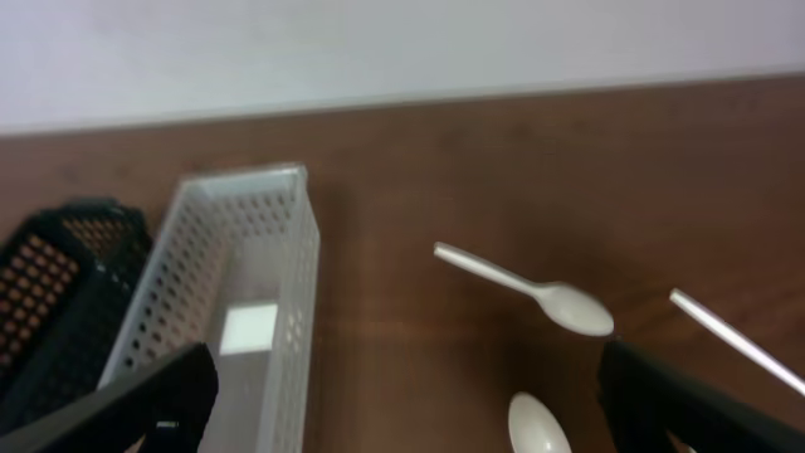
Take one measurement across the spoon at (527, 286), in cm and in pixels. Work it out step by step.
Physical size ≈ 16.7 cm
Opposite edges: (441, 243), (613, 329)
Size in the image = √((613 − 441)² + (329 − 243)²) = 192 px
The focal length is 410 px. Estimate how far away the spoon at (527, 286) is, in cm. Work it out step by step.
Distance = focal length × physical size ÷ size in the image = 410 × 16.7 ÷ 192 = 35.7 cm
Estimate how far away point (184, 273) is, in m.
0.39
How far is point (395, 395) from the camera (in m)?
0.32
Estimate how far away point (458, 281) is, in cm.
38.1
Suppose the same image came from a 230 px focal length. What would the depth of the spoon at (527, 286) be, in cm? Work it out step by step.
Distance = focal length × physical size ÷ size in the image = 230 × 16.7 ÷ 192 = 20.0 cm
